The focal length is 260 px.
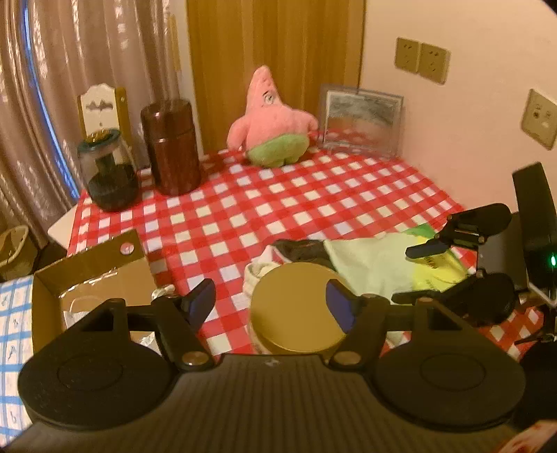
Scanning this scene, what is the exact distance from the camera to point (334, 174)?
1.940ft

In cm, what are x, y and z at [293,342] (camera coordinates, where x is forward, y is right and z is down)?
(18.6, 1.7, 9.4)

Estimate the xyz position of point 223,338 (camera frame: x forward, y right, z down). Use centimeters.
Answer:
(31.6, -6.4, 15.6)

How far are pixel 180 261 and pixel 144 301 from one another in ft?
0.309

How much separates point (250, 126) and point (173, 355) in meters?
0.548

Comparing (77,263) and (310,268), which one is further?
(77,263)

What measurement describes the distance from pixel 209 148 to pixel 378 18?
2.045 ft

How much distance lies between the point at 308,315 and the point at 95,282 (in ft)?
1.205

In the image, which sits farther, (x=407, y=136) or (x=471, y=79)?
(x=407, y=136)

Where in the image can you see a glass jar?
[108, 174]

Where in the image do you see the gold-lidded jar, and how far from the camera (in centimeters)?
[296,317], 20.3 centimeters

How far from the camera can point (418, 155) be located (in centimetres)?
60.0

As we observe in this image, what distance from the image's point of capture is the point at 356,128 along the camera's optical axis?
623mm

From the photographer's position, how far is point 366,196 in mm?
530

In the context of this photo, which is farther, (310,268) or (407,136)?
(407,136)

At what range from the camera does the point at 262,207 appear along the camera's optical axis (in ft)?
1.670

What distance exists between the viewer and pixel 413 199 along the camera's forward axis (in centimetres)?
52.3

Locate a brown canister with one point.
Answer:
(171, 146)

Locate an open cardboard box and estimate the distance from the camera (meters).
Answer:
[87, 275], 0.357 meters

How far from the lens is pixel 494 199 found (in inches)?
16.16

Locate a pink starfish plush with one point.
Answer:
(272, 122)

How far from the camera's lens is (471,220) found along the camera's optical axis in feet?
0.731
